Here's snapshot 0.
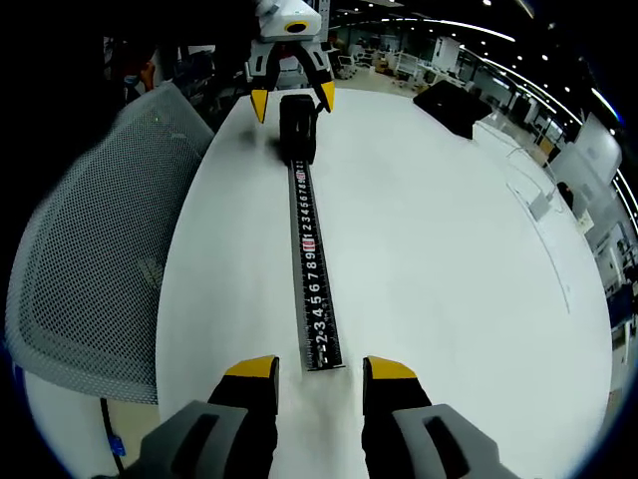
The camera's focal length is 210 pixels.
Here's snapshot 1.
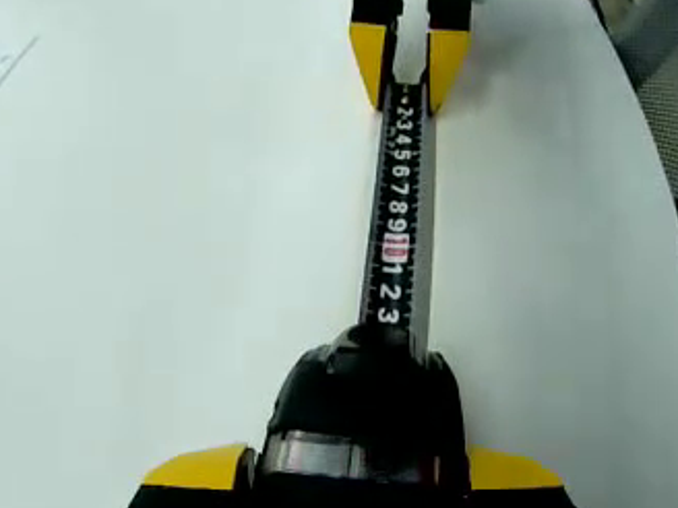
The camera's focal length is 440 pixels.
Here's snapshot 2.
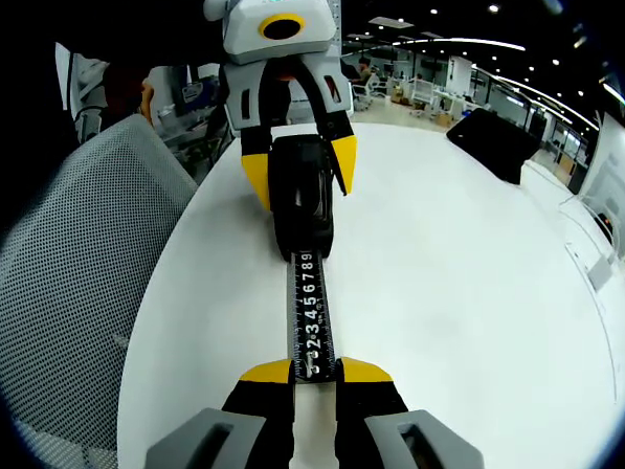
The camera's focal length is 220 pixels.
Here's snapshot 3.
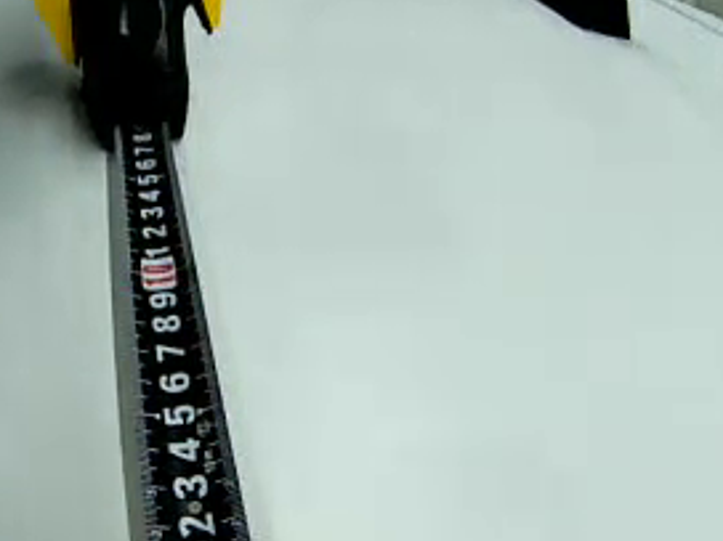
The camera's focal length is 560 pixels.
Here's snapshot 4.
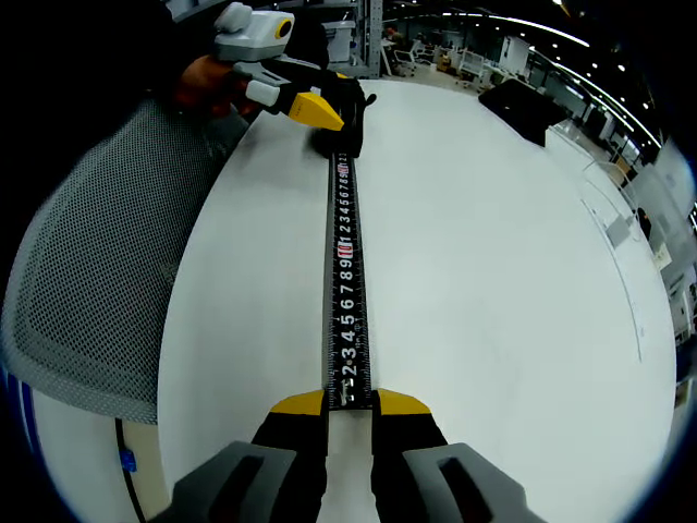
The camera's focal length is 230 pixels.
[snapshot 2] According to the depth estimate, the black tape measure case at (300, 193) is 15.8 cm from the camera.
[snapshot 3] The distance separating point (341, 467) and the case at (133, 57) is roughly 18.6 cm.
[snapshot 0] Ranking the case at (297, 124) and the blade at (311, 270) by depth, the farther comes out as the case.
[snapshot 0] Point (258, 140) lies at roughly 28.7 cm from the camera.
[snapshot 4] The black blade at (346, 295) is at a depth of 14.4 cm.
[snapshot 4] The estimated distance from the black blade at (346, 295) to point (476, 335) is 9.1 cm.
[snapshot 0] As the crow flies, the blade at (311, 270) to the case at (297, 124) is 18.9 cm.
